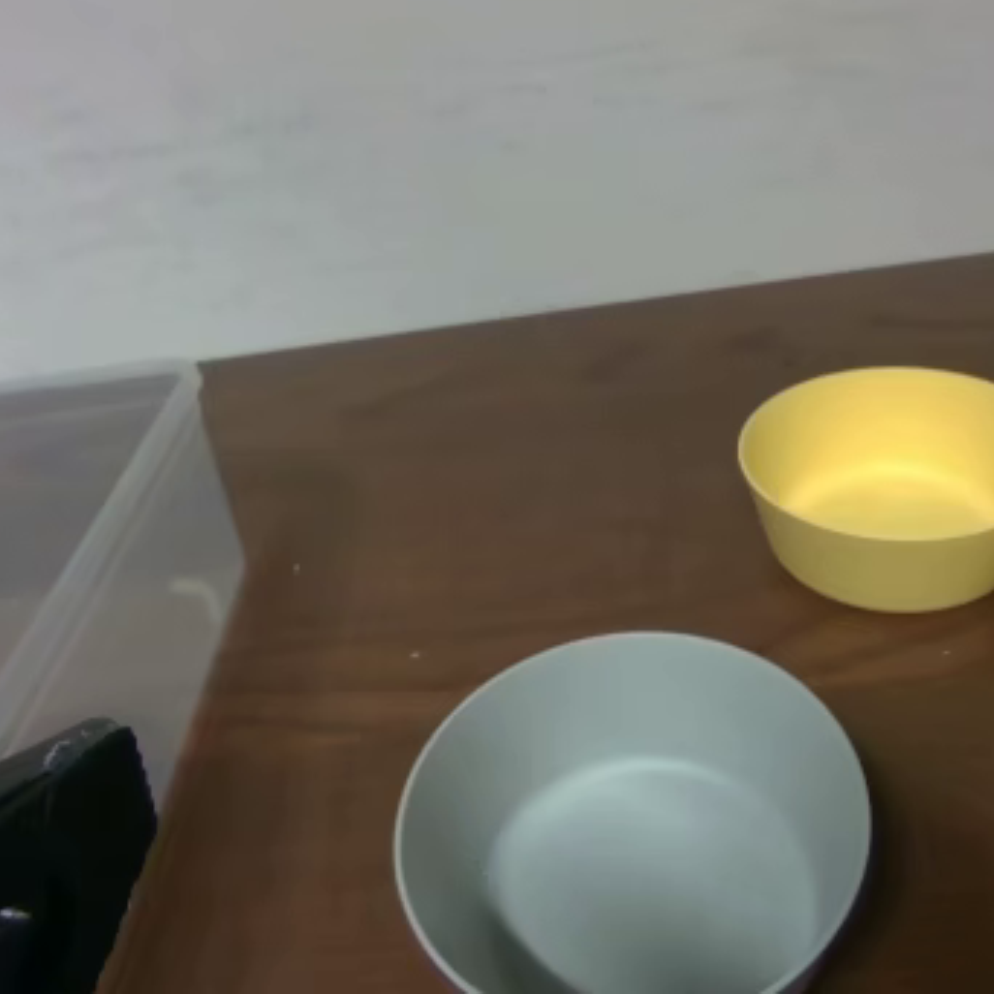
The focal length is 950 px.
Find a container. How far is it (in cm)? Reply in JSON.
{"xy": [635, 823], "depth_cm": 28.2}
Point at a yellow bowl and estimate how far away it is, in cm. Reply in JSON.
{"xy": [905, 466], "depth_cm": 40.2}
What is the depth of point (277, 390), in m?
0.565
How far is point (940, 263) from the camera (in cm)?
57.6
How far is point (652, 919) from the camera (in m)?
0.256
